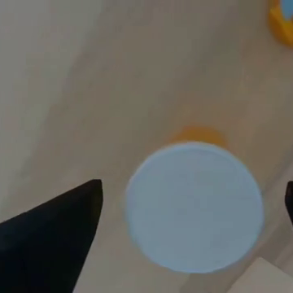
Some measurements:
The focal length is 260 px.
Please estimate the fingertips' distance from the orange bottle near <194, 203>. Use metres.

0.030

